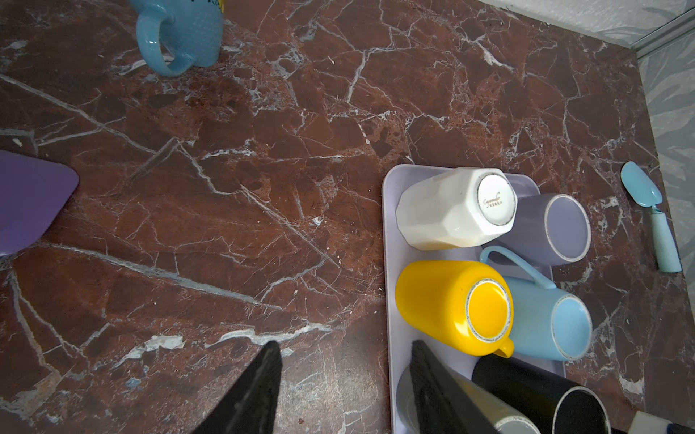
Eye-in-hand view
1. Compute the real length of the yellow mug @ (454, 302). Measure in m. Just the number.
0.113
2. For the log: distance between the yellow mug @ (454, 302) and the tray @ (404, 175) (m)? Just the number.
0.163
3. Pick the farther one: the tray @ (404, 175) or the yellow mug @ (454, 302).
tray
